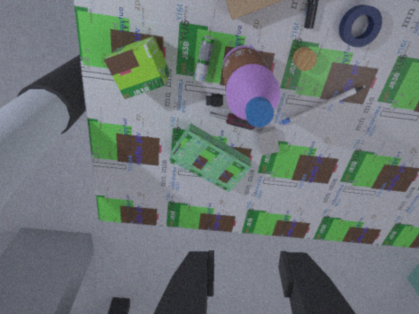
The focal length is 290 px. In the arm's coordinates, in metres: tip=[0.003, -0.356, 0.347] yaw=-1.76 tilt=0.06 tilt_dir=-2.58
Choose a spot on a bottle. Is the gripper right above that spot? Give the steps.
Bottle: pixel (250, 85)
Spot straight below the gripper: (219, 49)
Gap right in the picture ≈ 0.031 m
Gap up in the picture ≈ -0.009 m
Picture right, in the arm's axes = (cos(yaw), sin(yaw)) = (cos(-1.76), sin(-1.76)) = (-0.188, -0.982)
Picture up, in the arm's axes = (-sin(yaw), cos(yaw)) = (0.982, -0.188)
Move = gap right × picture right + gap up × picture up = 0.031 × (-0.188, -0.982) + (-0.009) × (0.982, -0.188) = (-0.015, -0.029) m
New position = tip + move = (0.003, -0.356) + (-0.015, -0.029) = (-0.012, -0.385) m
Length of the move = √((-0.015)² + (-0.029)²) = 0.033 m
Lined up (within 0.02 m)? 0.033 ≥ 0.02, so no
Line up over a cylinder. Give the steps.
Cylinder: pixel (305, 58)
Spot straight below the gripper: (219, 49)
Gap right in the picture ≈ 0.130 m
Gap up in the picture ≈ -0.011 m
Picture right, in the arm's axes = (cos(yaw), sin(yaw)) = (cos(-1.76), sin(-1.76)) = (-0.188, -0.982)
Picture up, in the arm's axes = (-sin(yaw), cos(yaw)) = (0.982, -0.188)
Move = gap right × picture right + gap up × picture up = 0.130 × (-0.188, -0.982) + (-0.011) × (0.982, -0.188) = (-0.035, -0.126) m
New position = tip + move = (0.003, -0.356) + (-0.035, -0.126) = (-0.032, -0.482) m
Length of the move = √((-0.035)² + (-0.126)²) = 0.131 m
Lined up already (within 0.02 m)? 0.131 ≥ 0.02, so no
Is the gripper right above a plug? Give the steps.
Plug: pixel (214, 100)
Spot straight below the gripper: (219, 49)
Gap right in the picture ≈ -0.008 m
Gap up in the picture ≈ -0.077 m
Picture right, in the arm's axes = (cos(yaw), sin(yaw)) = (cos(-1.76), sin(-1.76)) = (-0.188, -0.982)
Picture up, in the arm's axes = (-sin(yaw), cos(yaw)) = (0.982, -0.188)
Move = gap right × picture right + gap up × picture up = -0.008 × (-0.188, -0.982) + (-0.077) × (0.982, -0.188) = (-0.074, 0.022) m
New position = tip + move = (0.003, -0.356) + (-0.074, 0.022) = (-0.071, -0.334) m
Length of the move = √((-0.074)² + 0.022²) = 0.077 m
Lined up (within 0.02 m)? 0.077 ≥ 0.02, so no
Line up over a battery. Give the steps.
Battery: pixel (204, 58)
Spot straight below the gripper: (219, 49)
Gap right in the picture ≈ -0.023 m
Gap up in the picture ≈ -0.011 m
Picture right, in the arm's axes = (cos(yaw), sin(yaw)) = (cos(-1.76), sin(-1.76)) = (-0.188, -0.982)
Picture up, in the arm's axes = (-sin(yaw), cos(yaw)) = (0.982, -0.188)
Move = gap right × picture right + gap up × picture up = -0.023 × (-0.188, -0.982) + (-0.011) × (0.982, -0.188) = (-0.006, 0.025) m
New position = tip + move = (0.003, -0.356) + (-0.006, 0.025) = (-0.003, -0.331) m
Length of the move = √((-0.006)² + 0.025²) = 0.026 m
Lined up already (within 0.02 m)? 0.026 ≥ 0.02, so no
